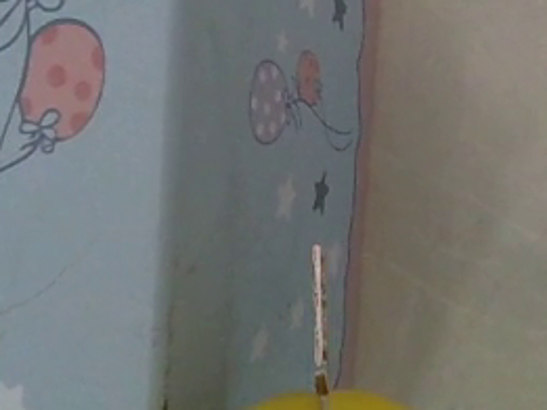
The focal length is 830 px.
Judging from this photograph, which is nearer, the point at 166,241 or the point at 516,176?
the point at 166,241

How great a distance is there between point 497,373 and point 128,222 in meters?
0.084

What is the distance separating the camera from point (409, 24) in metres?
0.147

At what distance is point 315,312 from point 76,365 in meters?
0.048

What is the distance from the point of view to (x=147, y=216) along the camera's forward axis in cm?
8.5

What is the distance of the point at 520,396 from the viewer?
5.64 inches

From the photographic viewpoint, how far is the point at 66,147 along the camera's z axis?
0.088 meters

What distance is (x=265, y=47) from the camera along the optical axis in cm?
10.4

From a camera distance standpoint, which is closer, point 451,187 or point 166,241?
point 166,241

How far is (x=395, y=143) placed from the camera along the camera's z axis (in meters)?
0.149

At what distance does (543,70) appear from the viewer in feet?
0.452

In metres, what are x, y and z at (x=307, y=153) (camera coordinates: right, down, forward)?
(0.005, -0.008, 0.121)

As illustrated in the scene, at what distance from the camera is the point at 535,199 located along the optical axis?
14.0 cm

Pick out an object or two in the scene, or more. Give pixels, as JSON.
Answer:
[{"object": "key", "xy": [317, 316]}]

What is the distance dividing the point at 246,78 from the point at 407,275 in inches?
2.53

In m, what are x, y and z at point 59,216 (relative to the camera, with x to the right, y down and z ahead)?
(-0.022, 0.001, 0.088)

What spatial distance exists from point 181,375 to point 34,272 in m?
0.019

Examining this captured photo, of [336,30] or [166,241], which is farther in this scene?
[336,30]
